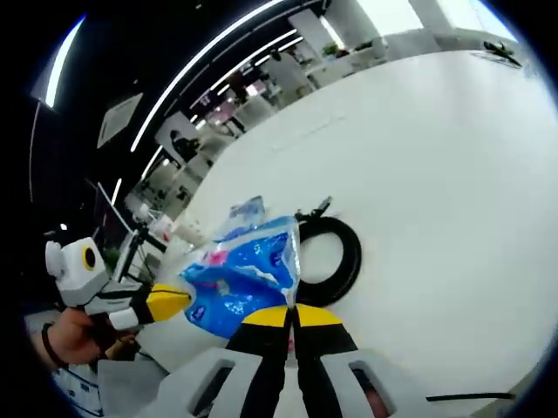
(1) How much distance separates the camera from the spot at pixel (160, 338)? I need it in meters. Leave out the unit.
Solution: 0.289
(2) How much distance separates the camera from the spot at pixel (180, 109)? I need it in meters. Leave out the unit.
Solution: 3.575
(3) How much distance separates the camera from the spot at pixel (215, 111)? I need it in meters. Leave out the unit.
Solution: 2.927
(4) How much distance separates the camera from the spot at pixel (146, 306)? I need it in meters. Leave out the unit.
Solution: 0.127
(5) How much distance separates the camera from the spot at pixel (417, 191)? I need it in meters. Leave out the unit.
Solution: 0.178
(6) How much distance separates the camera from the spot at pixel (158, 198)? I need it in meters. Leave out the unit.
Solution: 4.058
